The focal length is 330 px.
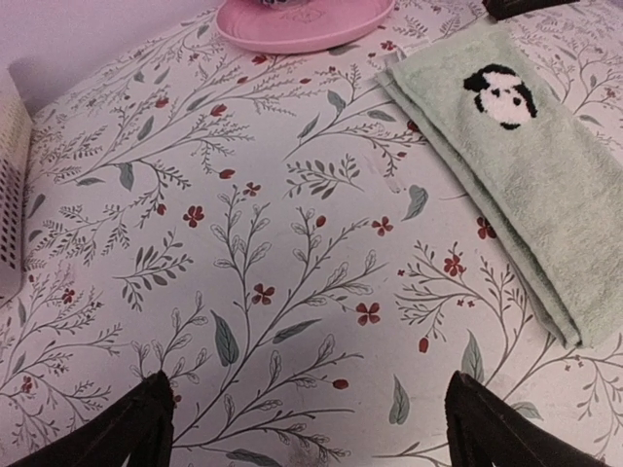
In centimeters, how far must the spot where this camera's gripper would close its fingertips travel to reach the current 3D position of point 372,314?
9.1

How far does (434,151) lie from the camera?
0.718 feet

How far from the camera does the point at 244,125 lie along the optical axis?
0.257 m

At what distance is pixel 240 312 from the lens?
19.0 cm

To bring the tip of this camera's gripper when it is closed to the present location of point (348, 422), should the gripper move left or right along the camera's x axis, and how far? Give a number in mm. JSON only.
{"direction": "right", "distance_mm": 21}

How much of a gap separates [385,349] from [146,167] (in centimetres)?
23.2

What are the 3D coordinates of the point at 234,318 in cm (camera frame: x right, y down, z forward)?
(-4.4, 5.3, 18.9)

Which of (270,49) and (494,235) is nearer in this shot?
(494,235)

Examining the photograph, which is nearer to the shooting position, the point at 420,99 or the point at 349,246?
the point at 349,246

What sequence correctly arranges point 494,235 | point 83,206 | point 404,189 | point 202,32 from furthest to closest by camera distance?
point 202,32
point 83,206
point 404,189
point 494,235

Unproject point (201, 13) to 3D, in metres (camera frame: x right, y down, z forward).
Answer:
(-0.147, -0.298, 0.377)

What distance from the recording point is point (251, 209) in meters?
0.220

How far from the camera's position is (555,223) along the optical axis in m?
0.165

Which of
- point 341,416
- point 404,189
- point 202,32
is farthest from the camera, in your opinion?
point 202,32

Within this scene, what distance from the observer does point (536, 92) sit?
0.211 m

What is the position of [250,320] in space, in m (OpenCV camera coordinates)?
(-0.034, 0.054, 0.187)

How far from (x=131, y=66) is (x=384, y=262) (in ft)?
1.255

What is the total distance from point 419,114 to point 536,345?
17.4 centimetres

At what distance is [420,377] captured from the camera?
0.158 metres

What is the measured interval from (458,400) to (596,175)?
8.06 inches

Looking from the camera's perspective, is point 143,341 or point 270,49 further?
point 270,49

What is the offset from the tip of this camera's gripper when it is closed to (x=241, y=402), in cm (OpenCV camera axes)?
(-3.8, 4.6, 7.3)

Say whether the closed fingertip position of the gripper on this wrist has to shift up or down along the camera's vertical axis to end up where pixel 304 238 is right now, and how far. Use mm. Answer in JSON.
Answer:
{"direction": "up", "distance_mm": 45}

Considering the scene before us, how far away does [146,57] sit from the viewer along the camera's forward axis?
34.7cm

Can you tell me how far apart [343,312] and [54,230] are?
0.269m

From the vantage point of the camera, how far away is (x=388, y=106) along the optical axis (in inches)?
9.59

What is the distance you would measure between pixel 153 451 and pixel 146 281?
0.151 m
